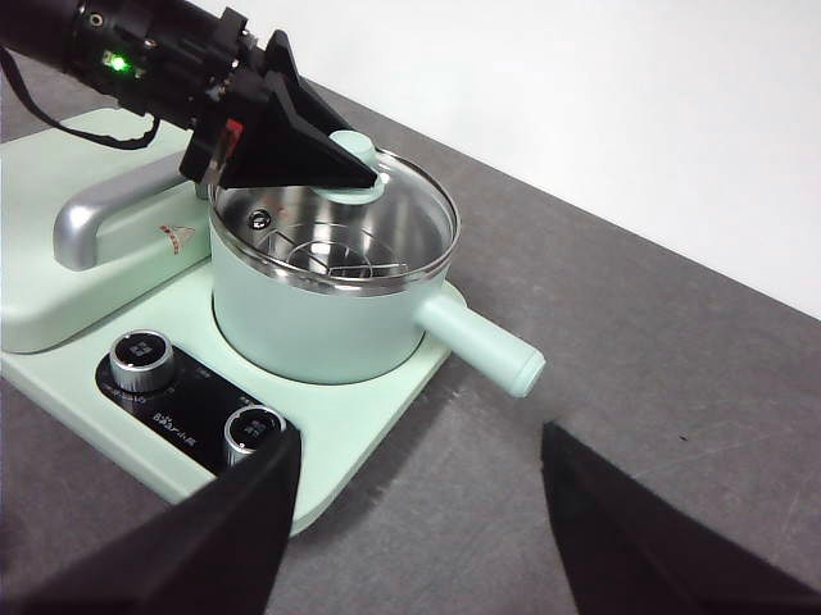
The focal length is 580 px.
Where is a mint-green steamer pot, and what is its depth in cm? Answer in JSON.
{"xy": [329, 278], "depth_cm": 31.2}
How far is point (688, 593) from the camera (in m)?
0.067
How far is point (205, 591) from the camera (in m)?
0.080
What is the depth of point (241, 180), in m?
0.327
